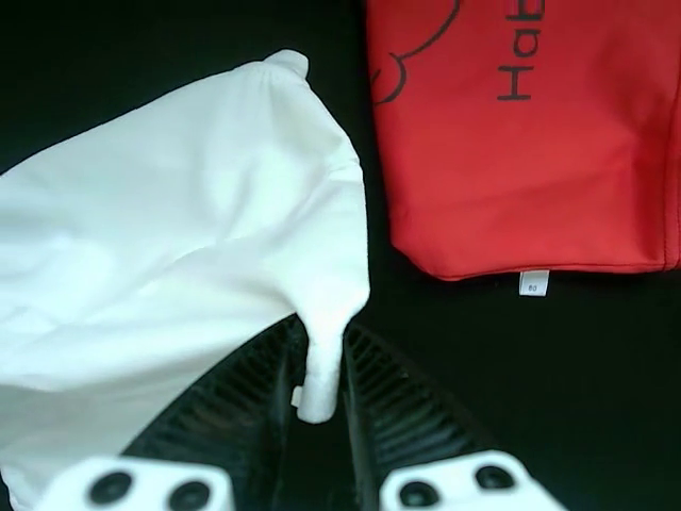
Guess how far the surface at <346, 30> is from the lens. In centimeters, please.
approx. 24.6 cm
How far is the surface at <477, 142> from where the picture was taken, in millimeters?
approx. 228 mm
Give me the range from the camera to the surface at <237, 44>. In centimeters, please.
approx. 24.3 cm
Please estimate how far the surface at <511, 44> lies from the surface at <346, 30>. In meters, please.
approx. 0.081 m
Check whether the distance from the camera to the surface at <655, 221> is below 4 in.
no
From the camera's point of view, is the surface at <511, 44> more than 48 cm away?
no
